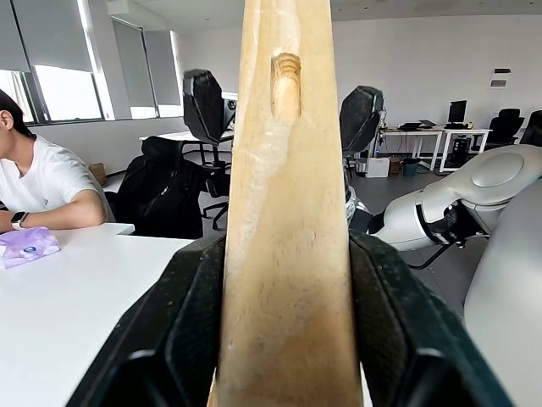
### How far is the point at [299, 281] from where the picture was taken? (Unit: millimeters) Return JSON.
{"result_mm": 71}

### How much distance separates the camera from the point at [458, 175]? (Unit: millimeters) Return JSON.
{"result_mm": 320}

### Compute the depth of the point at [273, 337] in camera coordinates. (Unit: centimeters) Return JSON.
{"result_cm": 6.7}

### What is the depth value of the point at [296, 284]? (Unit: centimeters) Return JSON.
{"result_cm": 7.1}

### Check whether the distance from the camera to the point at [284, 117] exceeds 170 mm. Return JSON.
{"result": false}

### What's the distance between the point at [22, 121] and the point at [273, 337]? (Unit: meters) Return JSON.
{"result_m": 1.243}

